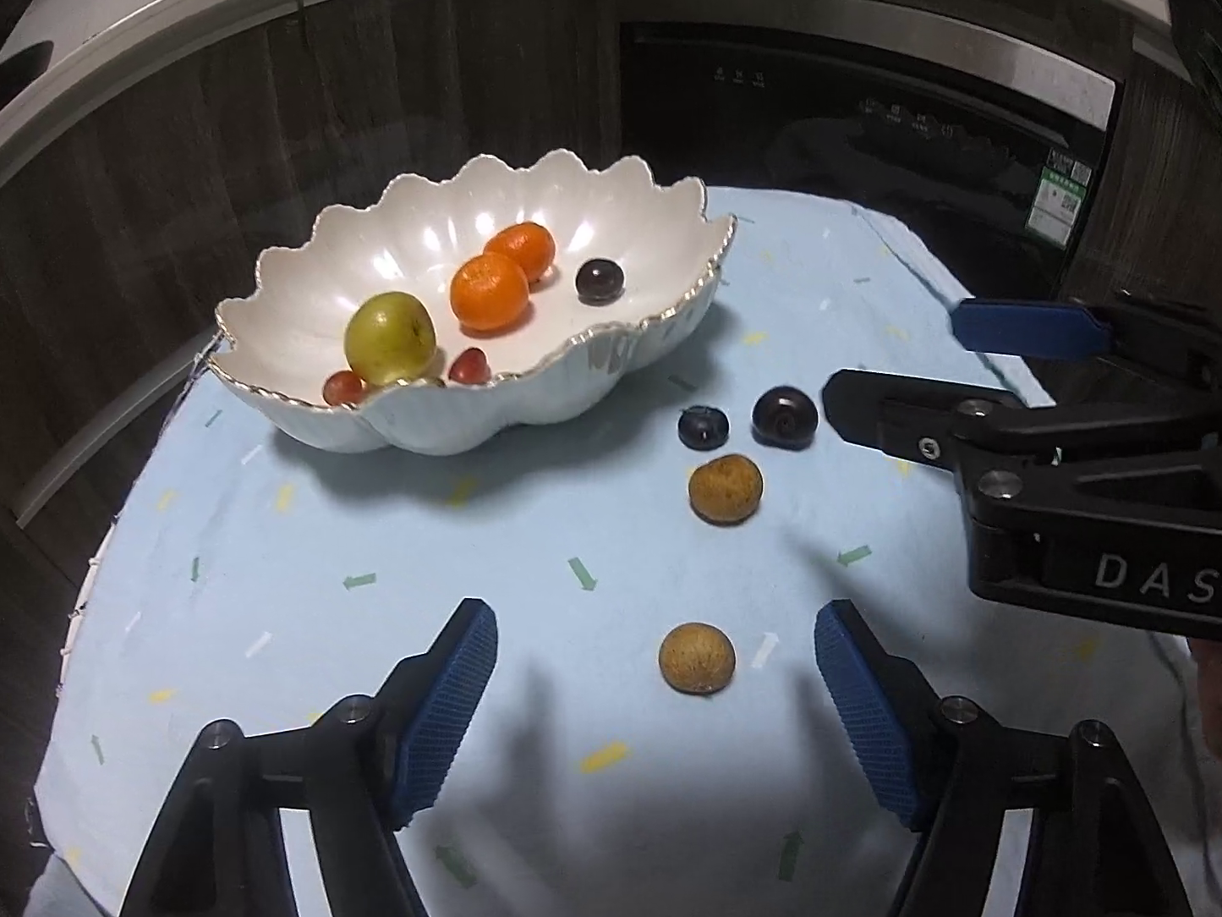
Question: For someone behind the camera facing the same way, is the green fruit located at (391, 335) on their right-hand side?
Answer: no

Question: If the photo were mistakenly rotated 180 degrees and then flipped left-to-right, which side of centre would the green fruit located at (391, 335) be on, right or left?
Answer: left

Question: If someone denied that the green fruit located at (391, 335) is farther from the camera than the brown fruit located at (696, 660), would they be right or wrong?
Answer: wrong

